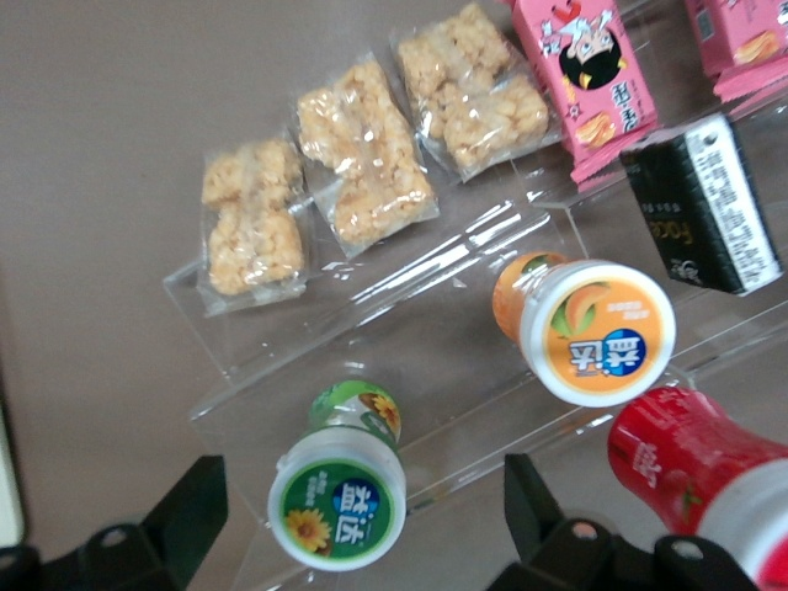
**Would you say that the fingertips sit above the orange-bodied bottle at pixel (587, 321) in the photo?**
No.

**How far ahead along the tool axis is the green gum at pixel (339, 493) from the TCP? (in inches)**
The green gum at pixel (339, 493): 1.0 inches.

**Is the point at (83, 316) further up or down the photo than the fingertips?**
In the photo, the point at (83, 316) appears further up.

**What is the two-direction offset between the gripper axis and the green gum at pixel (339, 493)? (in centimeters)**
The sideways and vertical offset from the gripper's axis to the green gum at pixel (339, 493) is 1.4 centimeters left and 2.7 centimeters down.

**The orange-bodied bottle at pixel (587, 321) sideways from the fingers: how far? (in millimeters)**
Estimate: 79 millimeters right.

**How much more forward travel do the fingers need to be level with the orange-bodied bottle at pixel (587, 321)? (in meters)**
0.025 meters forward.

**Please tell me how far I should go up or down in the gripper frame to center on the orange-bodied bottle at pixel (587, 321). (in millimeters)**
For the arm to point straight at the orange-bodied bottle at pixel (587, 321), its up/down shift in the end effector's frame is 41 millimeters up.

